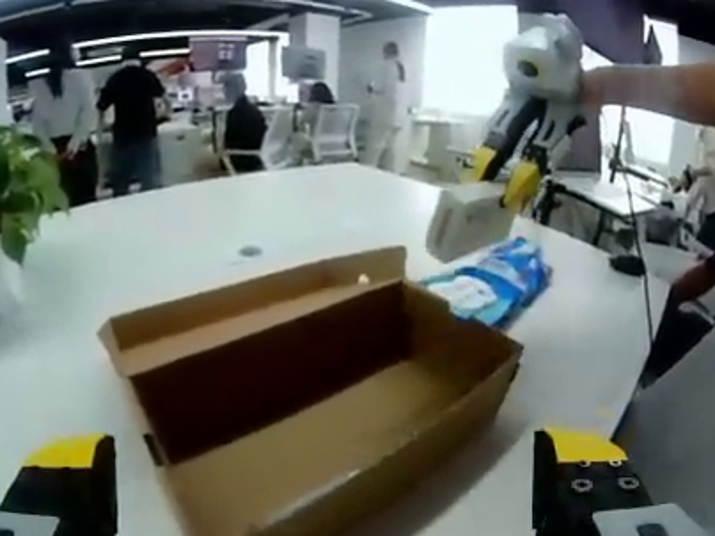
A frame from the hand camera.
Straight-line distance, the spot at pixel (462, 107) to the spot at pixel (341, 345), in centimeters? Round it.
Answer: 545 cm
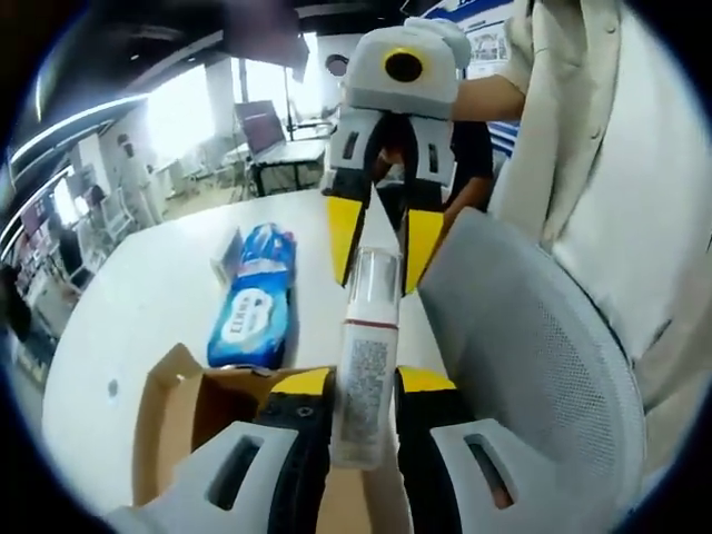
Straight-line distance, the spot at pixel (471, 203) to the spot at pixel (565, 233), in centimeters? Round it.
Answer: 64 cm
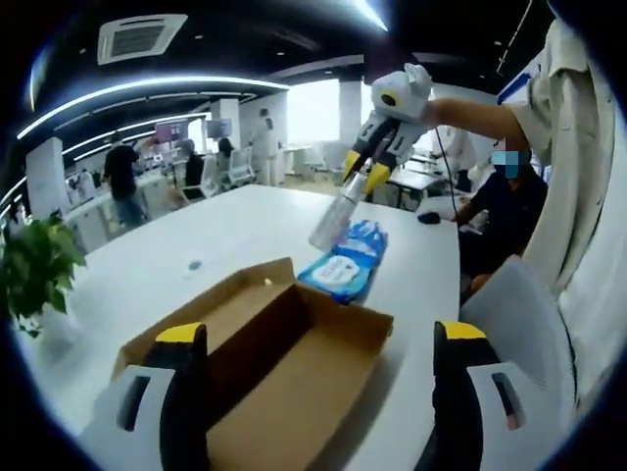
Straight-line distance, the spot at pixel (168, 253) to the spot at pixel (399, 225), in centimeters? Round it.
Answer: 77 cm
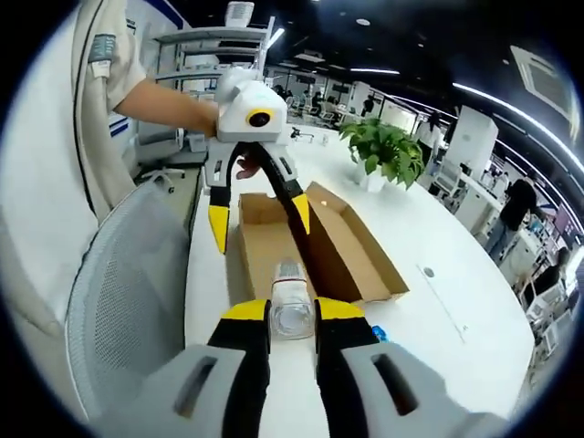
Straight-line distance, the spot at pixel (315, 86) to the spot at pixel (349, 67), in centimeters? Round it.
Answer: 138 cm
